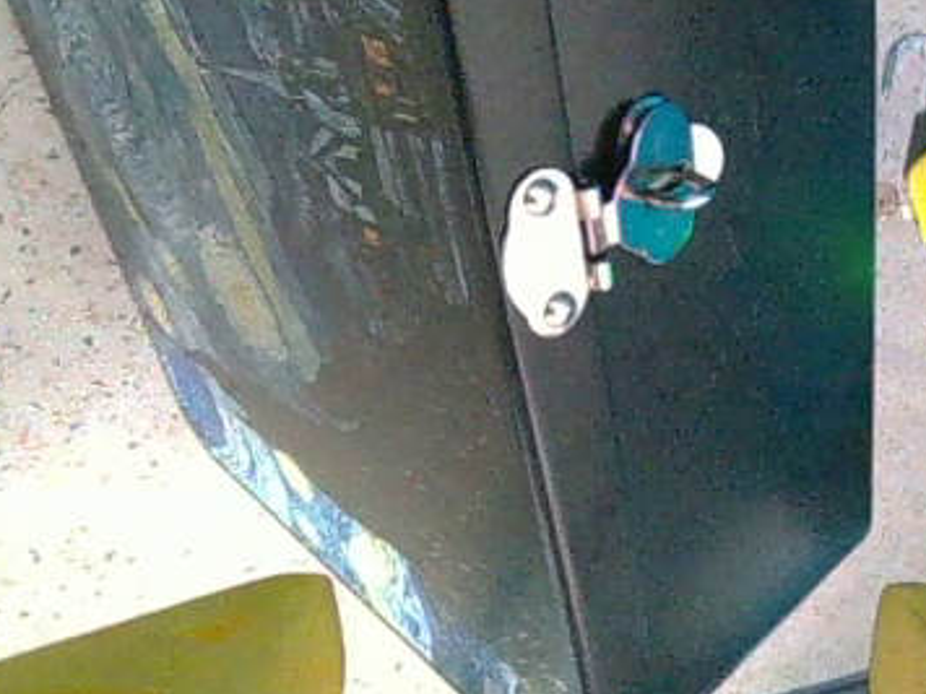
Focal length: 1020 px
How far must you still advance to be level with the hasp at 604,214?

The hasp at 604,214: 5.0 centimeters.

